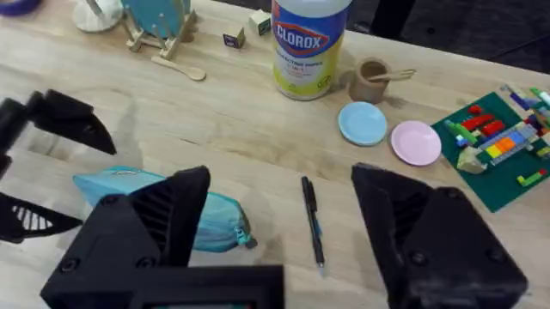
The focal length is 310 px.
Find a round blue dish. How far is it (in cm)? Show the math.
Position in the image: (362, 119)
Edges: (339, 123), (386, 123)
Apparent size = 386 - 339 = 47 px
Actual size ~ 7.7 cm
Depth = focal length * actual size / apparent size = 310 * 7.7 / 47 = 50.8 cm
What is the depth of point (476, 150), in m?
0.470
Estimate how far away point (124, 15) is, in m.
0.631
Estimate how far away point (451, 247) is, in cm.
11.3
